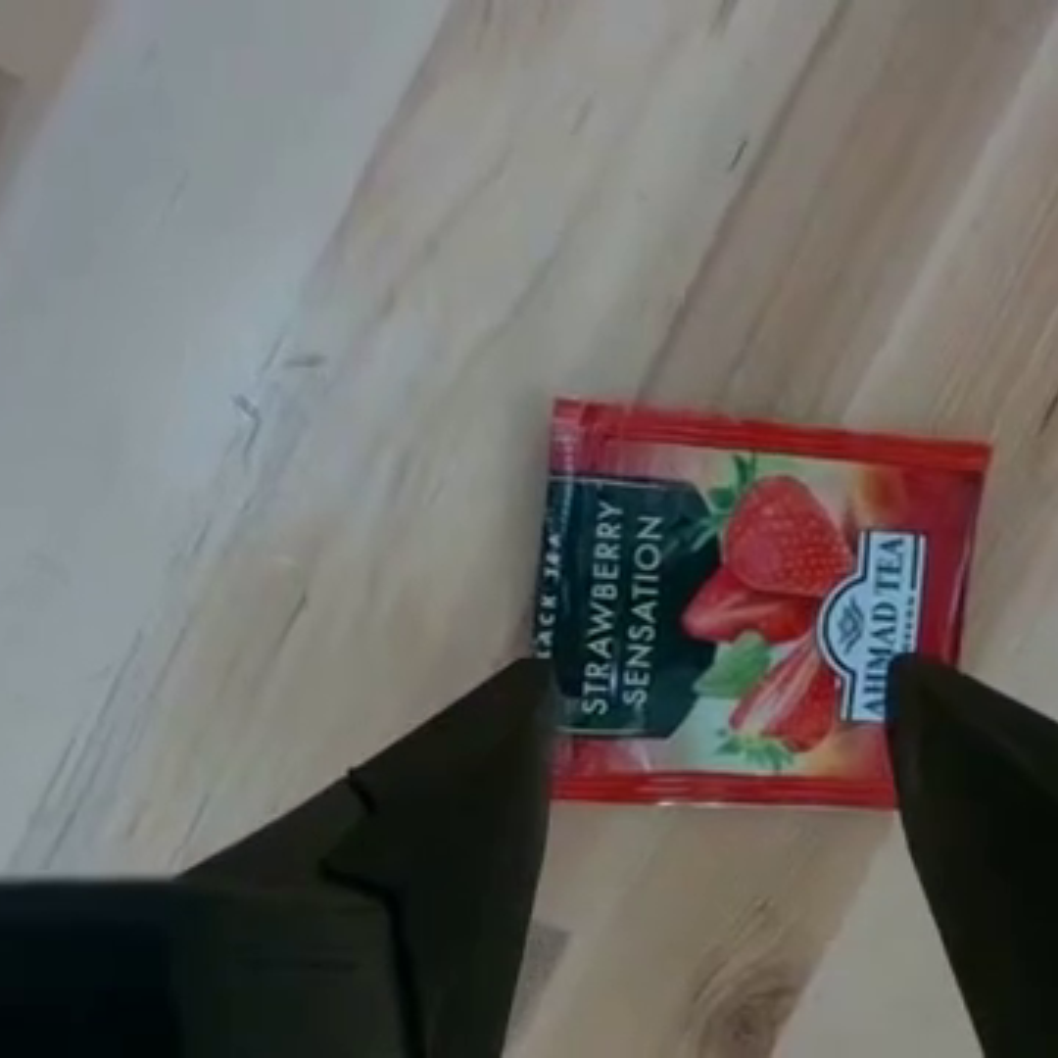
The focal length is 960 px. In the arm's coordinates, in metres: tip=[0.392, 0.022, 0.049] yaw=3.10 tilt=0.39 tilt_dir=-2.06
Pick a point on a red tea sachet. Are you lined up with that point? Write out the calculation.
Red tea sachet: pixel (759, 601)
Where the gripper would land: (651, 654)
Gap right in the image: about 0.018 m
Gap up in the image: about 0.009 m
Image right, in the arm's axes = (cos(yaw), sin(yaw)) = (cos(3.10), sin(3.10)) = (-0.999, 0.042)
Image up, in the arm's axes = (-sin(yaw), cos(yaw)) = (-0.042, -0.999)
Move = gap right * image right + gap up * image up = 0.018 * (-0.999, 0.042) + 0.009 * (-0.042, -0.999) = (-0.018, -0.008) m
Goal = tip + move = (0.392, 0.022) + (-0.018, -0.008) = (0.374, 0.014) m
Distance to move = sqrt((-0.018)^2 + (-0.008)^2) = 0.01970 m
Lined up (within 0.02 m)? 0.01970 < 0.02, so yes
